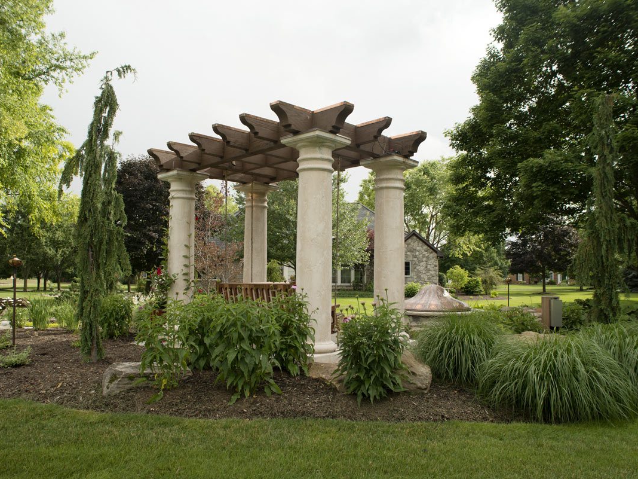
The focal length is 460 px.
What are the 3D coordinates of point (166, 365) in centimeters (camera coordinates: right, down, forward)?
(-146, 121, 443)

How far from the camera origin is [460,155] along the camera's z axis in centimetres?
1550

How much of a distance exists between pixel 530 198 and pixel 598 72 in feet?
12.1

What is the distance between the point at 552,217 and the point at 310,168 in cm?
2157

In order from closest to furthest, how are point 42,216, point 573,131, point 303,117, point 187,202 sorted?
point 303,117 → point 187,202 → point 573,131 → point 42,216

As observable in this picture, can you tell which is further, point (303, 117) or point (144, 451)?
point (303, 117)

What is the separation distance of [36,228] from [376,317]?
18.4 metres

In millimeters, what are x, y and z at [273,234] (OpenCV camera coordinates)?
(-2291, -245, 23435)

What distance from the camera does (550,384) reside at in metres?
4.21

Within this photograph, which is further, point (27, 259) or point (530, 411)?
point (27, 259)

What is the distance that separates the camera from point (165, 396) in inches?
175

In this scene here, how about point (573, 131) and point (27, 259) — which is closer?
point (573, 131)

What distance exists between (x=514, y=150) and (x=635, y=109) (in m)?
2.96

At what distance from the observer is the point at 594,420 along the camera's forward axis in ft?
13.8

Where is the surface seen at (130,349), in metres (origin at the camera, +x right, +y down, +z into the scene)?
(-2.86, 1.67, 6.97)

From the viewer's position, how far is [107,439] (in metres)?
3.55

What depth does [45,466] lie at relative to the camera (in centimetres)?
312

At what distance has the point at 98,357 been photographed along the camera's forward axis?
19.5 feet

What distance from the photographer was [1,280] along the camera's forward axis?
49812 mm

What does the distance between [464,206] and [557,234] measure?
13.9 m

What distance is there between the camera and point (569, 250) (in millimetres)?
26895

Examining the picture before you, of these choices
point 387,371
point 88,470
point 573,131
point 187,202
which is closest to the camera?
point 88,470

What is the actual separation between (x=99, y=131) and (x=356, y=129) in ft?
10.9
